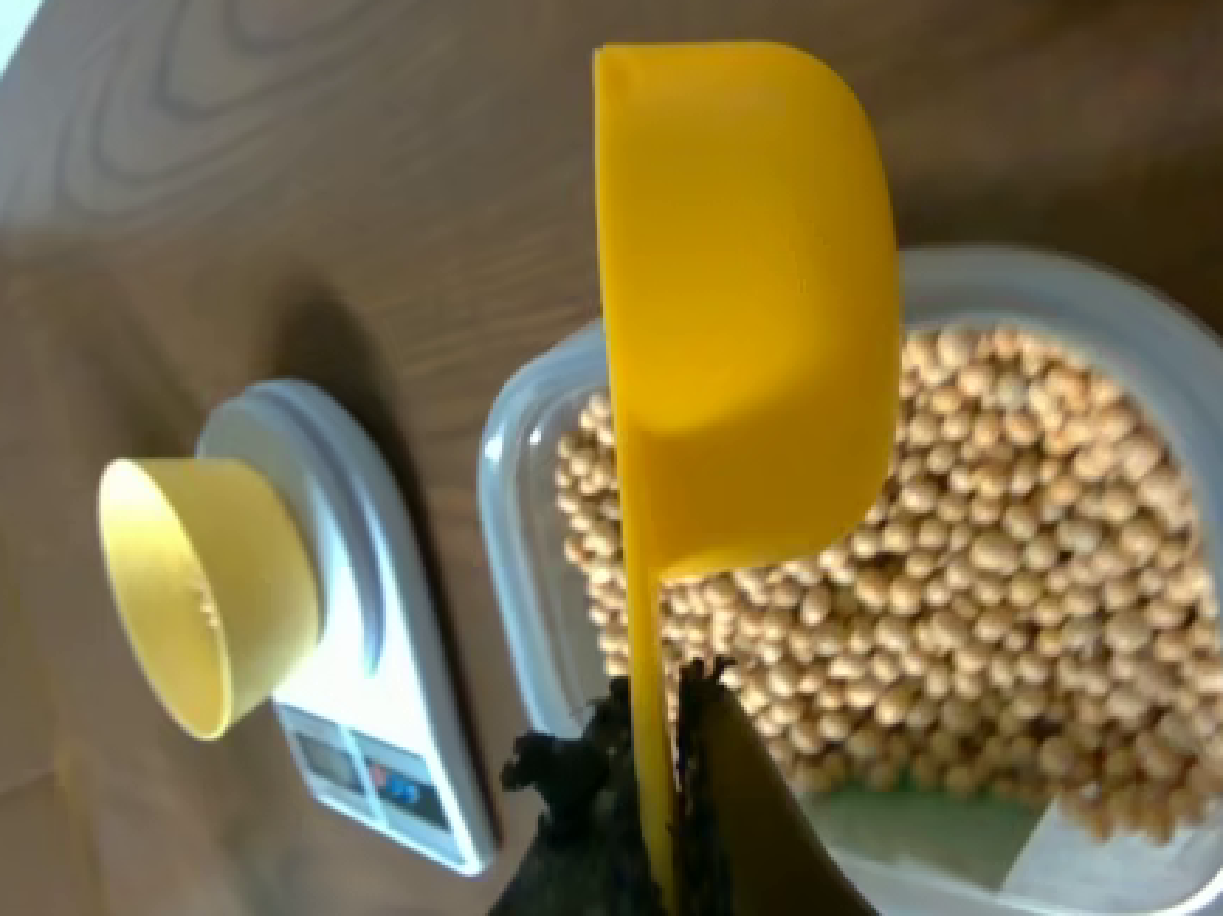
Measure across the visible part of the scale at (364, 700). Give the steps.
True size ≈ 22.1 cm
Opposite edges: (272, 383), (413, 847)
Size in pixels = √((413 - 272)² + (847 - 383)²) = 485 px
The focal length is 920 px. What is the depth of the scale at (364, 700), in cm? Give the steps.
Depth = focal length · true size / size in pixels = 920 · 22.1 / 485 = 41.9 cm
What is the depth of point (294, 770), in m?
0.54
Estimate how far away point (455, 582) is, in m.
0.37
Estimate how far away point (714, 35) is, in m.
0.23
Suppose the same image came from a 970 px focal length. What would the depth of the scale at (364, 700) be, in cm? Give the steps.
Depth = focal length · true size / size in pixels = 970 · 22.1 / 485 = 44.2 cm
